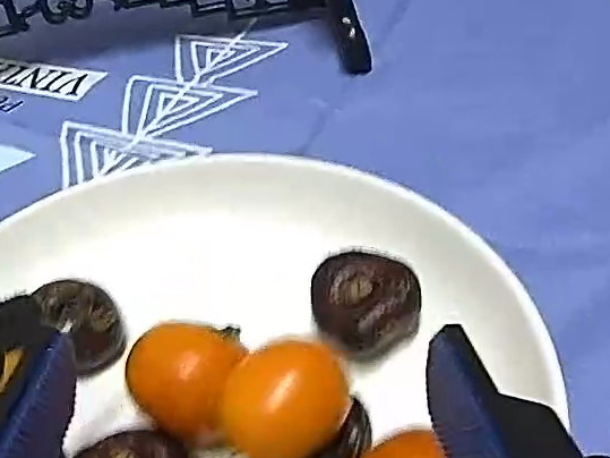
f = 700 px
Question: With an aperture of 1.7 cm, is the gripper too narrow for the orange at column 284, row 399? Reply YES or NO.
Answer: YES.

Question: Destination is the white plate at column 228, row 206. Moving the orange at column 284, row 399 there: closer to the camera or farther from the camera?
Answer: Farther.

Question: To land on the orange at column 284, row 399, should the white plate at column 228, row 206 move up or down on screen?
Answer: Down.

